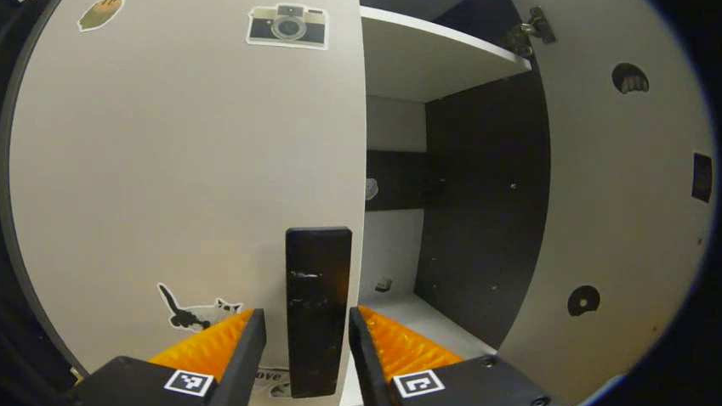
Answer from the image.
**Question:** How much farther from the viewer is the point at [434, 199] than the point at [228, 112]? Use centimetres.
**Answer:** Approximately 39.0 cm

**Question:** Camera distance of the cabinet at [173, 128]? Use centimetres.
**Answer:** Approximately 11.6 cm

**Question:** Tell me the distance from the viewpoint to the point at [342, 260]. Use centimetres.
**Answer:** Approximately 12.6 cm

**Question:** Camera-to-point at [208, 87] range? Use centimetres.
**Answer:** Approximately 11.9 cm

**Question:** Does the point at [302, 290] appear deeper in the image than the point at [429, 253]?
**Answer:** No

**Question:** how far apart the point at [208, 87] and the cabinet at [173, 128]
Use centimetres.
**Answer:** Approximately 3.3 cm

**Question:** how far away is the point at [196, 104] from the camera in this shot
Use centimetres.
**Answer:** Approximately 11.9 cm

